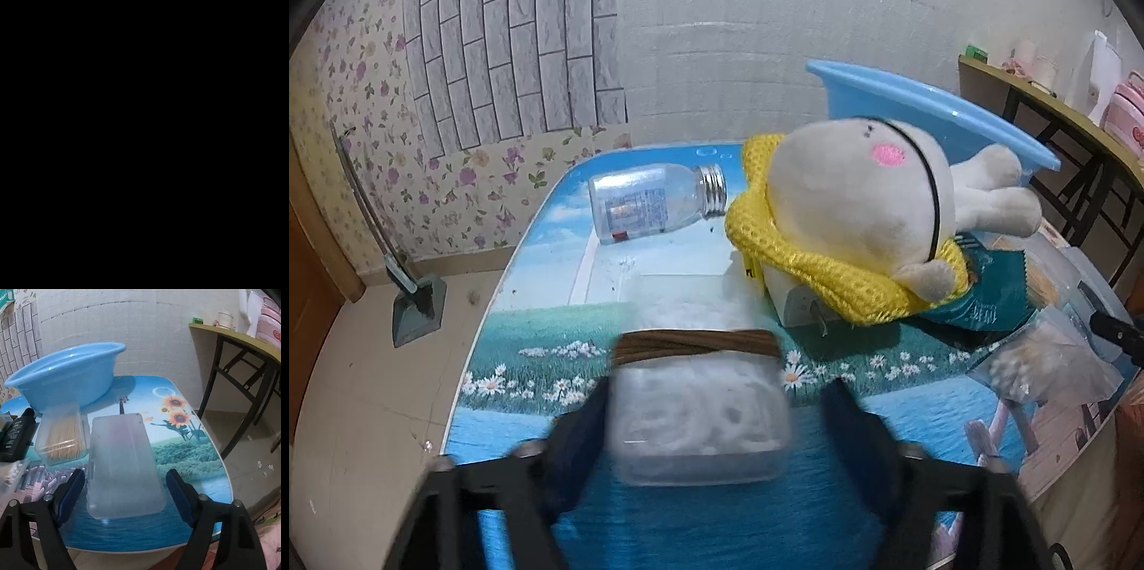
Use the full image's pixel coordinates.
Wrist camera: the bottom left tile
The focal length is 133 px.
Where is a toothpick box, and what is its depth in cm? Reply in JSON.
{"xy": [62, 438], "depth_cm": 13.7}
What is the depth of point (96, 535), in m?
0.089
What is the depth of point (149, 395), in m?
0.247
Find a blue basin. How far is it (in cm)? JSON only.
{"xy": [66, 375], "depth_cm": 15.0}
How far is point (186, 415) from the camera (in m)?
0.199
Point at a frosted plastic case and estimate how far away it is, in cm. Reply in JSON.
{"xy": [123, 470], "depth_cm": 11.3}
